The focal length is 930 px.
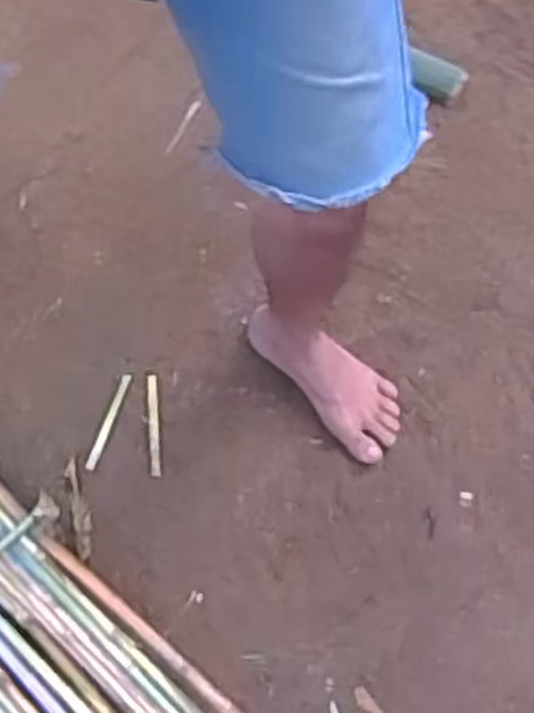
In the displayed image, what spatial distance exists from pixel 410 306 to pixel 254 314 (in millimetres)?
205

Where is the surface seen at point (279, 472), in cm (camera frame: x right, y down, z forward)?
(1.5, 14.4, 115.3)

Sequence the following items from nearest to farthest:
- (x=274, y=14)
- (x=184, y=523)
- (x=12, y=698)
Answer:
1. (x=274, y=14)
2. (x=12, y=698)
3. (x=184, y=523)

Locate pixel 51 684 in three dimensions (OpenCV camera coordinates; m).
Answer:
(-0.238, 0.363, 1.006)

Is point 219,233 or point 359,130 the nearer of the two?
point 359,130

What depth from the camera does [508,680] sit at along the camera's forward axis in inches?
43.16

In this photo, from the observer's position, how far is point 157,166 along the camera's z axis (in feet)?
4.158

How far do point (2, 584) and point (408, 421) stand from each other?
0.528 metres

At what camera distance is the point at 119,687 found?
1011 mm

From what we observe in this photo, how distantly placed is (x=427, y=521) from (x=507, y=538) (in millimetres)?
102

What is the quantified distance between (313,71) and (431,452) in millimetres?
637

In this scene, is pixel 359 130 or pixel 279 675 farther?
pixel 279 675

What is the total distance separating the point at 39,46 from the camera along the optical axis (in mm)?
1314

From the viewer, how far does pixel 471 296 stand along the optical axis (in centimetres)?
123.1

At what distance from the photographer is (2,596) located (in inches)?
40.29

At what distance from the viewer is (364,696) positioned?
1.080 metres

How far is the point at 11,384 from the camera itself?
117.2 centimetres

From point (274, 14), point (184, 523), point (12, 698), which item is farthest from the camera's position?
point (184, 523)

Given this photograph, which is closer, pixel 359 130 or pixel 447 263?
pixel 359 130

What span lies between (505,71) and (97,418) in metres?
0.739

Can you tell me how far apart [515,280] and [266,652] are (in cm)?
57.6

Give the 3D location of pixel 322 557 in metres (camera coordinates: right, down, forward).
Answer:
(0.068, 0.248, 1.139)

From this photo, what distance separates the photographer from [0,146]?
1.275 metres
